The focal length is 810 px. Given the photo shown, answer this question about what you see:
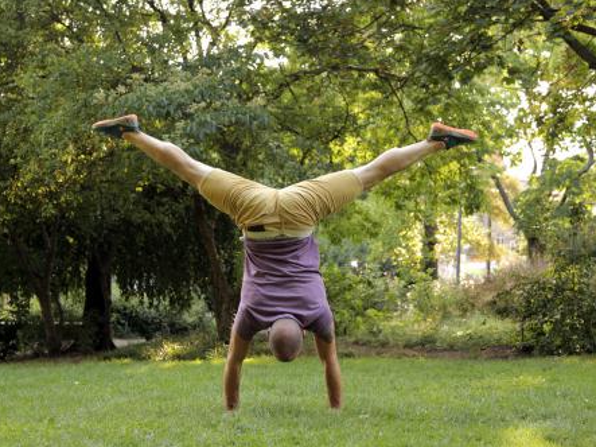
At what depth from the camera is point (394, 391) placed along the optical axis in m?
9.67

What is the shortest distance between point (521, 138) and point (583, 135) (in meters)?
3.52

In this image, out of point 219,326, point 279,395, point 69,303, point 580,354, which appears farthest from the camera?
point 69,303

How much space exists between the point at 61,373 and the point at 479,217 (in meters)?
30.8

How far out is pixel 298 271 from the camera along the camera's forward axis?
6.70 metres

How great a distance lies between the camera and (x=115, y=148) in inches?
613

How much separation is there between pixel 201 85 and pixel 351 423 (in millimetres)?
7162

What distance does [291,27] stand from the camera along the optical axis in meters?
13.0

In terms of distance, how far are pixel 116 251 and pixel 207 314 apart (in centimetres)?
592

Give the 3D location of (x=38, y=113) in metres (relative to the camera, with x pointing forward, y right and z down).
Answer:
(14.10, -4.51, -1.90)

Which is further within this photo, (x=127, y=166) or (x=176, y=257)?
(x=176, y=257)

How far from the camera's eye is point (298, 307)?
6559 millimetres

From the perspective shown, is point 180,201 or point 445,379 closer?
point 445,379

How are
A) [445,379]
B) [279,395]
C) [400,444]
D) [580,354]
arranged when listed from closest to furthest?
[400,444]
[279,395]
[445,379]
[580,354]

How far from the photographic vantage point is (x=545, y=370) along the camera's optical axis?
1191cm

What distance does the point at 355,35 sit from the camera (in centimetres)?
1354

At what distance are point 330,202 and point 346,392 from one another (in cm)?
332

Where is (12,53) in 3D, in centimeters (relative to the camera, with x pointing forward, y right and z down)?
(1604, -564, -336)

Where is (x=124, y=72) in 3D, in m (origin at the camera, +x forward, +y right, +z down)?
(13.92, -2.97, -2.59)

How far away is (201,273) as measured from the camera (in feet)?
68.2

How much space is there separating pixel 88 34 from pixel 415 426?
12.0 m

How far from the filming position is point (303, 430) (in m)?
6.52

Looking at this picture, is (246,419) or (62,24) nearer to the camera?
(246,419)
